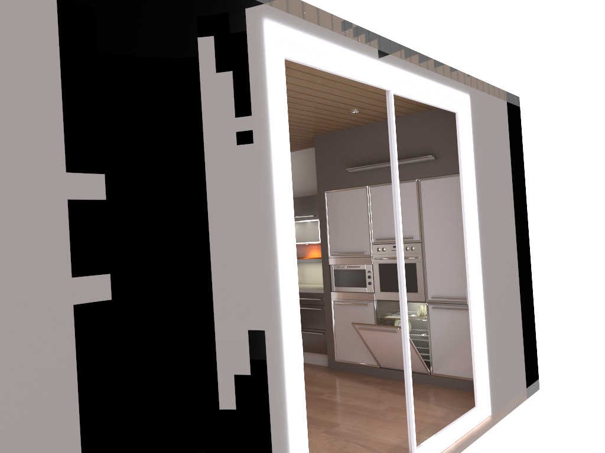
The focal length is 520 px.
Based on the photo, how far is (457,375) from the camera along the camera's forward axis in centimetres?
499

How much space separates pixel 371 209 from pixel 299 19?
3071mm

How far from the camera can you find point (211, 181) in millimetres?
2248

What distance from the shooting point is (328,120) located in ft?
17.3

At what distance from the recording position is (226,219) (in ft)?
7.53

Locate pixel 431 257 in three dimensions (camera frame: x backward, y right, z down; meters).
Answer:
(-5.14, 1.26, 0.30)

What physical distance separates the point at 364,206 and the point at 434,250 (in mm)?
937

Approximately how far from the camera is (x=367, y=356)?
5.67m

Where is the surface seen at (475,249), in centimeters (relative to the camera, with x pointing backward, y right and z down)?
(-428, 142, 19)

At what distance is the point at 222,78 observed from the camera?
2.33 meters

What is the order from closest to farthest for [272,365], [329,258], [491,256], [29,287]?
[29,287] → [272,365] → [491,256] → [329,258]

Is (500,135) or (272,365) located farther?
(500,135)

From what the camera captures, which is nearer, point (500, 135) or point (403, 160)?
point (500, 135)

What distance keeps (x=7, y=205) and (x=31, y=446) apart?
0.76 metres

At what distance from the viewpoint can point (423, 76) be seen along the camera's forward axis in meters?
3.73

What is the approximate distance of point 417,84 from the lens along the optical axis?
12.0 ft

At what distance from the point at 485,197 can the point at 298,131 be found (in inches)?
87.0

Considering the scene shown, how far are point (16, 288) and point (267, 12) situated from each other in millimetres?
1714

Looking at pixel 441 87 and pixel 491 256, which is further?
pixel 491 256

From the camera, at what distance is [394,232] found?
17.7 ft

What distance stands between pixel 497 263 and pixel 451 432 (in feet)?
4.92

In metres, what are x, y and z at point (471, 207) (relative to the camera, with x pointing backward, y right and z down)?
(-4.27, 1.38, -0.15)

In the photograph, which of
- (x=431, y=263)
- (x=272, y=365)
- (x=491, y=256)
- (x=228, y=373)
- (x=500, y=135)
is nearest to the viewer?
(x=228, y=373)
